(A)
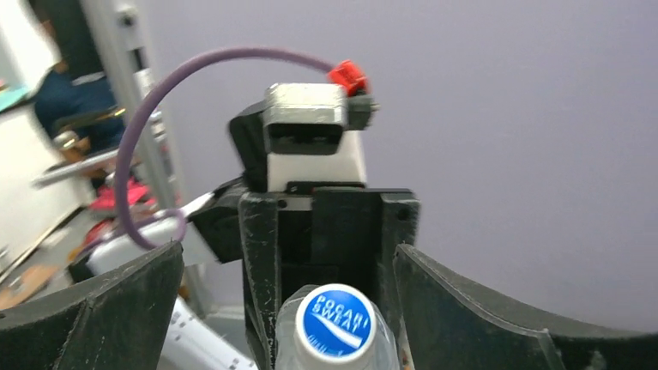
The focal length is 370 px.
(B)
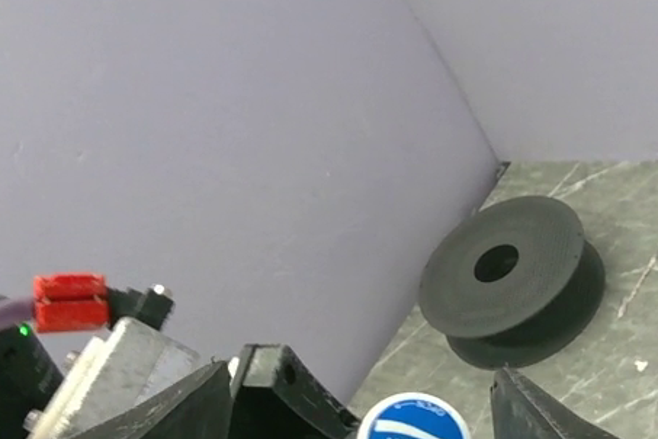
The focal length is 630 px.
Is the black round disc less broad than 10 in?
Yes
